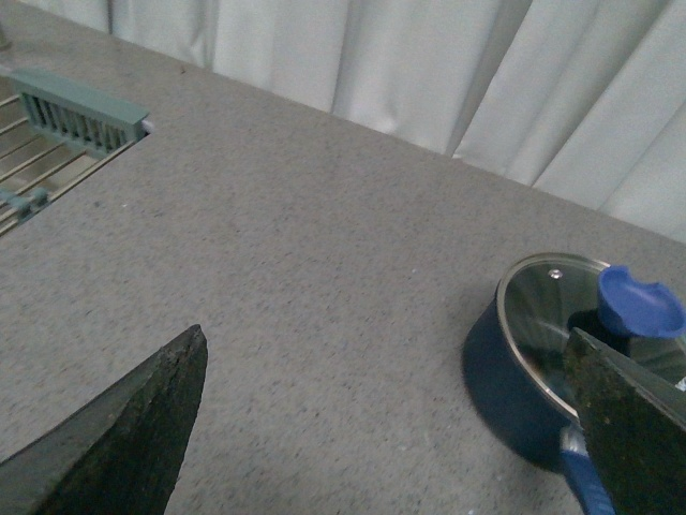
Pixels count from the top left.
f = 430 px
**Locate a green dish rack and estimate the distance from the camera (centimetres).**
(64, 119), 57.4 centimetres

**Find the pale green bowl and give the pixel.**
Pale green bowl not visible.

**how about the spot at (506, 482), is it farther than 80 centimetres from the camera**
No.

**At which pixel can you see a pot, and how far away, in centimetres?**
(513, 377), 30.4 centimetres

